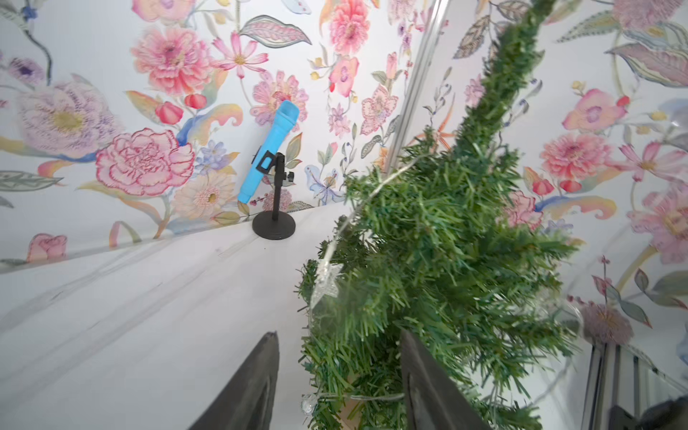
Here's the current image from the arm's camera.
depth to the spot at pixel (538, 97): 606 mm
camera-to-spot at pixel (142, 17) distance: 382 mm
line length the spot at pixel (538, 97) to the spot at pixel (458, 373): 711 mm
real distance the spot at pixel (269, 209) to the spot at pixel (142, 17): 442 mm
